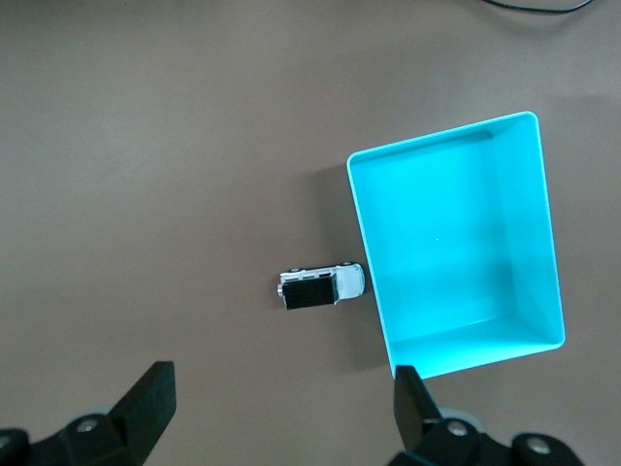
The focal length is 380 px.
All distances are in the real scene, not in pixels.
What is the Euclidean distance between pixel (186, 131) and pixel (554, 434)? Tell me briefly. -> Pixel (186, 131) and pixel (554, 434) are 0.786 m apart.
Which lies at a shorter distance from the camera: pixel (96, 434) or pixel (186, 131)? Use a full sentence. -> Of the two, pixel (96, 434) and pixel (186, 131), the one nearest the camera is pixel (96, 434).
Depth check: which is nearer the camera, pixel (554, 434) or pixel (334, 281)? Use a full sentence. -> In the depth comparison of pixel (554, 434) and pixel (334, 281), the closer one is pixel (334, 281).
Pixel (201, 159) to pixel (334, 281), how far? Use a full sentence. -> The real-world distance between pixel (201, 159) and pixel (334, 281) is approximately 0.267 m.
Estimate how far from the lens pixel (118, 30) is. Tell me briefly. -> The camera depth at pixel (118, 30) is 0.527 m.
